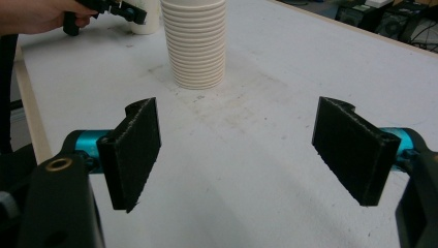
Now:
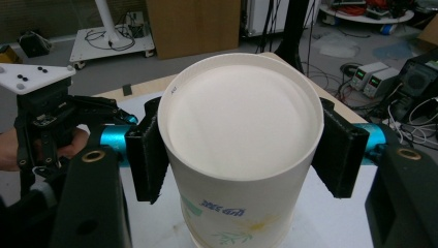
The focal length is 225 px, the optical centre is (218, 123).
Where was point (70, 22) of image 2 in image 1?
out of view
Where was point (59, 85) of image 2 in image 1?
out of view
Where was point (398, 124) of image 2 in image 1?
hidden
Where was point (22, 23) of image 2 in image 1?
out of view
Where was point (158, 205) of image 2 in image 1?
[130, 61]
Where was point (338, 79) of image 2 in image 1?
hidden
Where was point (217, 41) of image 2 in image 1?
hidden
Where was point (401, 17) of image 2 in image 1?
out of view
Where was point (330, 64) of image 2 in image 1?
hidden
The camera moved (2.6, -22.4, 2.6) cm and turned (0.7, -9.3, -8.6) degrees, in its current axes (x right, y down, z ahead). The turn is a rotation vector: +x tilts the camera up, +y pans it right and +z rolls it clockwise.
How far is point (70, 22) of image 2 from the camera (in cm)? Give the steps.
In image 1: out of view, so can't triangulate
Estimated depth: about 213.5 cm
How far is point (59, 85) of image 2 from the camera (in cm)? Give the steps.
In image 1: out of view, so can't triangulate
Estimated depth: about 26.2 cm
